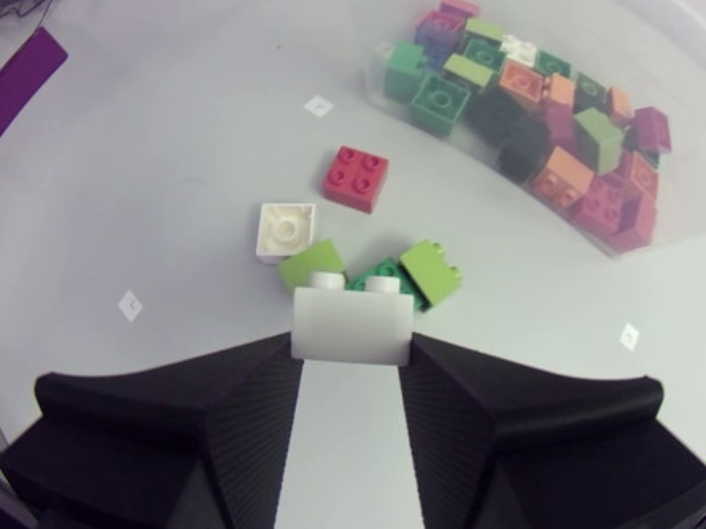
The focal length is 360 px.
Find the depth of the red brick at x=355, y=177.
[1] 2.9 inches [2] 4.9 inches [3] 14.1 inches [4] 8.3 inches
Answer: [4]
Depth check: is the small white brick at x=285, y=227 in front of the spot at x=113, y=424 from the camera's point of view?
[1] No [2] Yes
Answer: [1]
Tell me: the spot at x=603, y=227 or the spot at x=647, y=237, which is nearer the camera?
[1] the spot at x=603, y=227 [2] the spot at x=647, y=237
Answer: [2]
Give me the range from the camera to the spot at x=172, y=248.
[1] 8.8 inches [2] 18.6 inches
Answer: [1]
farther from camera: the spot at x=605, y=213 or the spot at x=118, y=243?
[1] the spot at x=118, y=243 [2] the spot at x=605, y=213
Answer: [1]
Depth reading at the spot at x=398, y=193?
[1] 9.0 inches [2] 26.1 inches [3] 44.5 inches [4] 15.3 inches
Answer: [1]
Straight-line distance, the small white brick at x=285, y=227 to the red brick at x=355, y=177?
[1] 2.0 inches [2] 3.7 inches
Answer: [1]
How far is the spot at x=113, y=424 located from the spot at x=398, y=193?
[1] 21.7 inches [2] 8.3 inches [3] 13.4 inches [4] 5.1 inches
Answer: [2]
